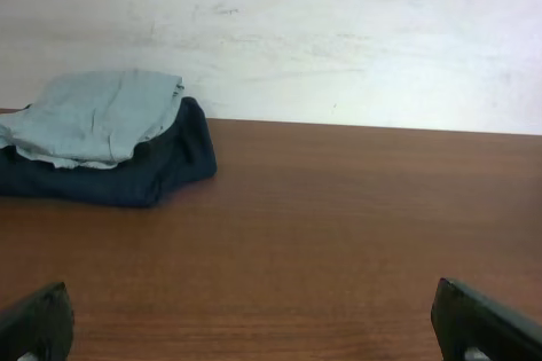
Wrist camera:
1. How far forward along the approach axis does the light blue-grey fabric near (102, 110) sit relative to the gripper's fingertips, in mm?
I'd say 348 mm.
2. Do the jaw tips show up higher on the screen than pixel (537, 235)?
No.
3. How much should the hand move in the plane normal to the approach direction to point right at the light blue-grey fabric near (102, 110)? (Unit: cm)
Go 18 cm to the left and 6 cm down.
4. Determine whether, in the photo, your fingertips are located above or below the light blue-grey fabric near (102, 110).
The fingertips appear below the light blue-grey fabric near (102, 110) in the photo.
